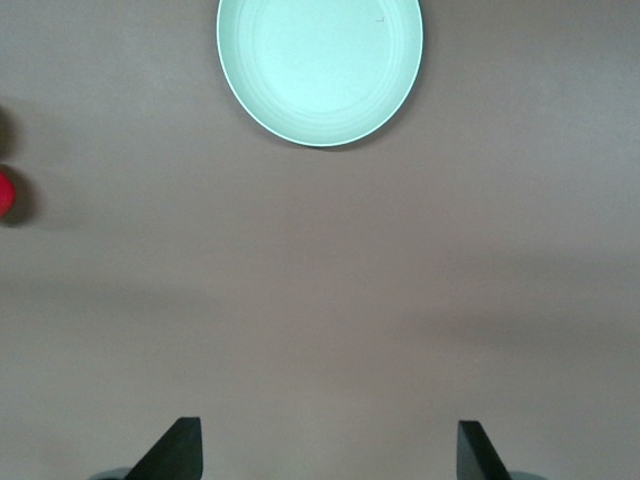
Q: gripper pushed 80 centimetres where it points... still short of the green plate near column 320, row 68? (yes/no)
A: no
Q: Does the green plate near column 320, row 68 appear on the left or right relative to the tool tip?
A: Left for the green plate near column 320, row 68.
